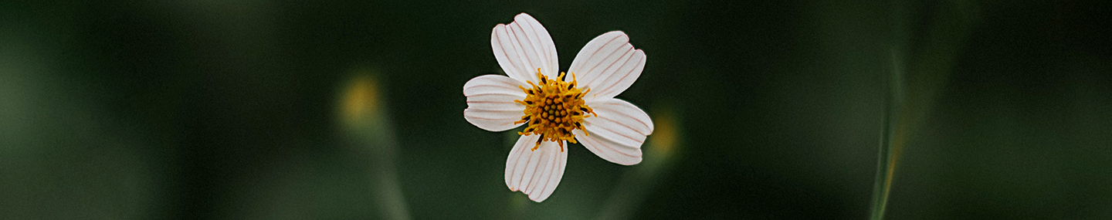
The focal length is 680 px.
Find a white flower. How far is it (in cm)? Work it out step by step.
Position in the image: (557, 103)
Opposite edges: (464, 93), (651, 120)
Span in pixels = sqrt((651 - 464)^2 + (120 - 93)^2) = 189 px
True span: about 2.9 cm
Distance = focal length * true span / span in pixels = 680 * 2.9 / 189 = 10.4 cm
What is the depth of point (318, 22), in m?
0.13
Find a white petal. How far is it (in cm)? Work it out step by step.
Position in the image: (607, 65)
Opposite edges: (578, 82), (639, 49)
Span in pixels = sqrt((639 - 578)^2 + (82 - 49)^2) = 69 px
True span: about 1.0 cm
Distance = focal length * true span / span in pixels = 680 * 1.0 / 69 = 9.9 cm
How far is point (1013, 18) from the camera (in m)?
0.12
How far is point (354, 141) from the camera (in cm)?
13.0
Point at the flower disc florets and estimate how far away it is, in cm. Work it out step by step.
Position in the image: (554, 109)
Opposite edges: (526, 134), (575, 80)
Span in pixels = sqrt((575 - 526)^2 + (134 - 80)^2) = 73 px
True span: about 1.1 cm
Distance = focal length * true span / span in pixels = 680 * 1.1 / 73 = 10.2 cm
